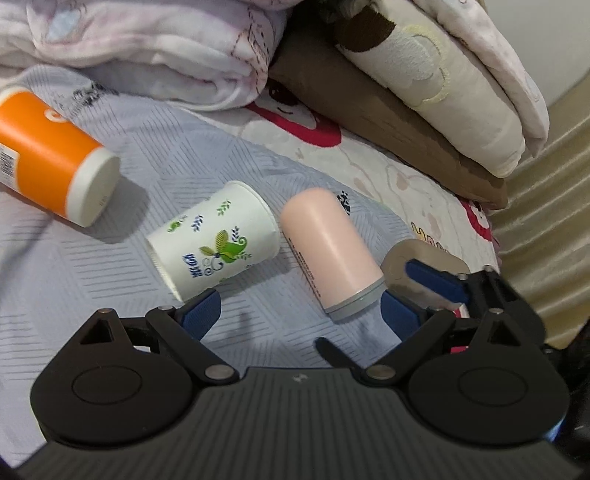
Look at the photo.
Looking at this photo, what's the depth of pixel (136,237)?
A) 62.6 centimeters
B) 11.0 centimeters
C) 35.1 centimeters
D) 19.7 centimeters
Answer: D
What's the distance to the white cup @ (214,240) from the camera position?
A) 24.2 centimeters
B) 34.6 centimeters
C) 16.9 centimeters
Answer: C
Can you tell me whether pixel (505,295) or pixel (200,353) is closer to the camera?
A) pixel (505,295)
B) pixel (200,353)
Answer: B
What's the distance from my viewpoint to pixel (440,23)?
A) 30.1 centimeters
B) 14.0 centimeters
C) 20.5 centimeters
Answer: A
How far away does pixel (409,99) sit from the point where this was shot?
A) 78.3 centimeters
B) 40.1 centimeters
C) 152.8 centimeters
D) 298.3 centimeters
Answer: B
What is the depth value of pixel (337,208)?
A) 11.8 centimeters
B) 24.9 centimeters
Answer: B
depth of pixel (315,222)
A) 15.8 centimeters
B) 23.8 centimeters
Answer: B
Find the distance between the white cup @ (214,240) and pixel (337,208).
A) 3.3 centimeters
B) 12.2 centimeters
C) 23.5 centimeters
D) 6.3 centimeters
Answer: B
